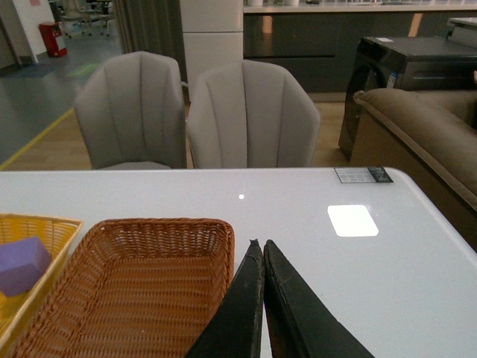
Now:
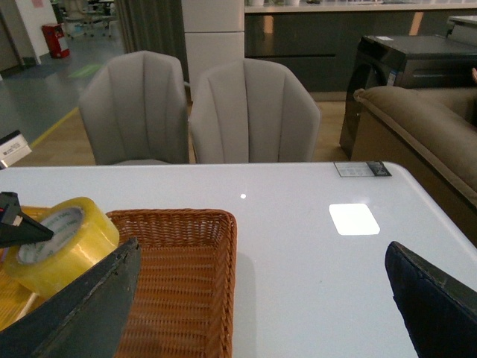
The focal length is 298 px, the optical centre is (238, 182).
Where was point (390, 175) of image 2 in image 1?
[391, 181]
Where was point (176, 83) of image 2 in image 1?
[173, 84]
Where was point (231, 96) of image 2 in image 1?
[229, 98]
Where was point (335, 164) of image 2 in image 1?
[335, 169]
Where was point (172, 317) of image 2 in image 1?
[166, 334]
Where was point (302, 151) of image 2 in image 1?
[301, 154]
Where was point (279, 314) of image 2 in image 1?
hidden
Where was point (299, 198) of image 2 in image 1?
[298, 204]
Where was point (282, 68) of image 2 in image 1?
[282, 70]
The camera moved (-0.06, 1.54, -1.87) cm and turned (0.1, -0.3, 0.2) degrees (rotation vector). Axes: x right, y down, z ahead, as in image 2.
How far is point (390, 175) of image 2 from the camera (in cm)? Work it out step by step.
In image 1: (391, 181)
Lens distortion: small
Corrected for the turn = (391, 181) rotated by (-0.1, 0.3, -0.2) degrees = (393, 181)
Parallax in y = 181 - 175 = 6 px, too small to triangulate
Depth ~ 78.1 cm
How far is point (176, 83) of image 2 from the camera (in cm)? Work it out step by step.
In image 1: (173, 84)
Lens distortion: small
Corrected for the turn = (173, 84) rotated by (-0.1, 0.3, -0.2) degrees = (174, 85)
Parallax in x = 174 - 176 = -2 px, too small to triangulate
Depth ~ 113.5 cm
